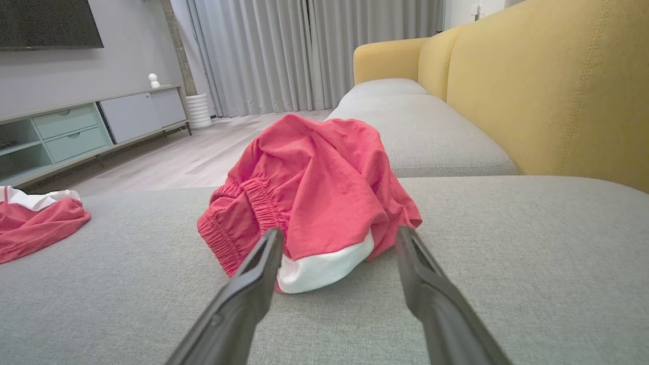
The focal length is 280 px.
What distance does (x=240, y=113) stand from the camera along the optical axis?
404.8 centimetres

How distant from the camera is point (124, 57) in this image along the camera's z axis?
2.742 m

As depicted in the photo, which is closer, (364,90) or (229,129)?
(364,90)

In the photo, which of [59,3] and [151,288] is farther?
[59,3]

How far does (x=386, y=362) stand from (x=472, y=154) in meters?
0.563

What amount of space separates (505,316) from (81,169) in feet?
9.588

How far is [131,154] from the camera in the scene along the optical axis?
2.563 metres

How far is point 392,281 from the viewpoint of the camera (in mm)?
232

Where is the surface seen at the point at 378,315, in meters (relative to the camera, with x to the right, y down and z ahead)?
(0.041, 0.101, 0.203)

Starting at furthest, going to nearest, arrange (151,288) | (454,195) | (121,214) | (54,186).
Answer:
(54,186) → (121,214) → (454,195) → (151,288)

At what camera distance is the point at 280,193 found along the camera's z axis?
25.6 centimetres

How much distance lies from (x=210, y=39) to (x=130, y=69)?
126.6cm

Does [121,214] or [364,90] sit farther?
[364,90]

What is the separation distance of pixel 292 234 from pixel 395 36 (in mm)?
3650

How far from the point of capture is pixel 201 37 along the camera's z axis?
12.361 feet

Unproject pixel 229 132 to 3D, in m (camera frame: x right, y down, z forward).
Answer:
(-0.968, -0.498, 2.970)

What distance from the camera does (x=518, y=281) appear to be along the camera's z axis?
21.7 centimetres

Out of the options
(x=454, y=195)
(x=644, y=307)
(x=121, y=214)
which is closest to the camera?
(x=644, y=307)

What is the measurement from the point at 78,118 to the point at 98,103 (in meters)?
0.194

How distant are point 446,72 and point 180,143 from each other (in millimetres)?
2344

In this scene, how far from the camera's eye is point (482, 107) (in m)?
0.906

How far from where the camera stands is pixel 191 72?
3.618 metres

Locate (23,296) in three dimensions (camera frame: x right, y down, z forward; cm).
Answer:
(-31.2, 11.7, 27.5)
